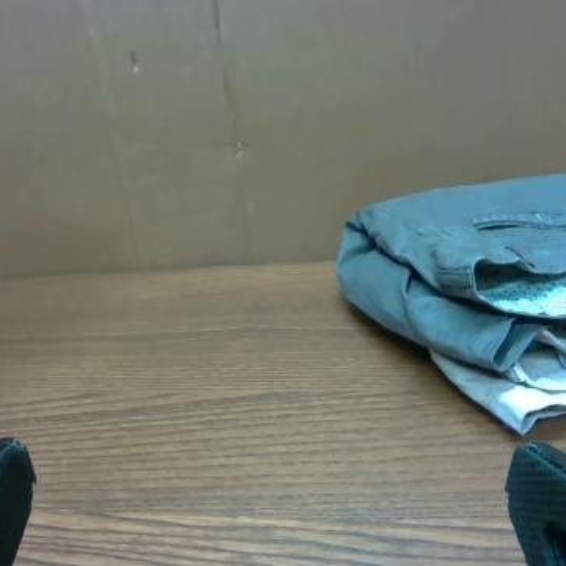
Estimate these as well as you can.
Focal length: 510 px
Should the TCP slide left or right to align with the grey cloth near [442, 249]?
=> right
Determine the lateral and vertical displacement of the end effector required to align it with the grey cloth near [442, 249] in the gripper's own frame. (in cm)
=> right: 13.3 cm; down: 7.1 cm
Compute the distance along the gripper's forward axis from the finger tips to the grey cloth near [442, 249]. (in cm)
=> around 30.0 cm
